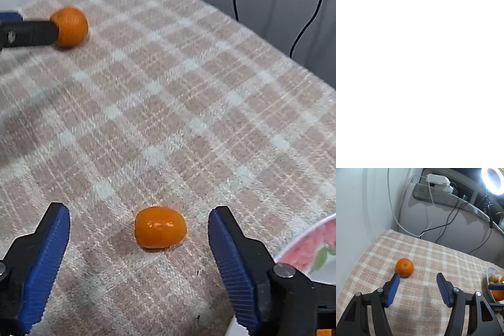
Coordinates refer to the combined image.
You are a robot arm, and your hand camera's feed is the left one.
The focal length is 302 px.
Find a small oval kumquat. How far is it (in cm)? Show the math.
Position in the image: (159, 228)
Edges: (133, 228), (187, 228)
Size in pixels = 187 - 133 = 54 px
True size ≈ 2.9 cm
Distance = focal length × true size / size in pixels = 302 × 2.9 / 54 = 16.2 cm
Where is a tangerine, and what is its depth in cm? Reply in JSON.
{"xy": [70, 27], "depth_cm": 25.2}
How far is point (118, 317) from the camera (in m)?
0.143
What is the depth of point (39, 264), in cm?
8.1
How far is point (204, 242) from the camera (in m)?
0.164
